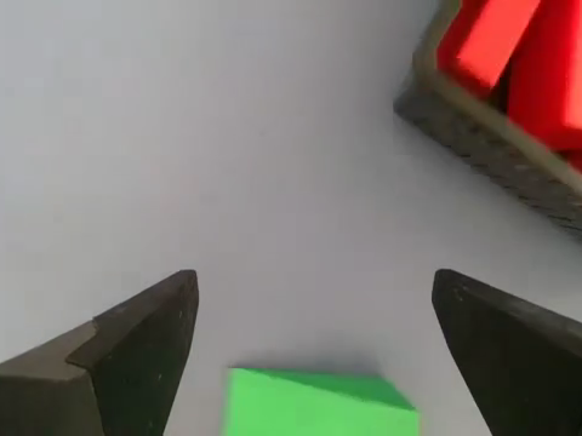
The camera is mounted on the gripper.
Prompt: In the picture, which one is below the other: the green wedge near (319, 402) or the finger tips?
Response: The green wedge near (319, 402).

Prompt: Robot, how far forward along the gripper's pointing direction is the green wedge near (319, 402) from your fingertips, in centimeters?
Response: About 0.7 cm.

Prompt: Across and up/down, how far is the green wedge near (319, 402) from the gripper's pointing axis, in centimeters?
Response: Right by 0.3 cm / down by 4.8 cm.

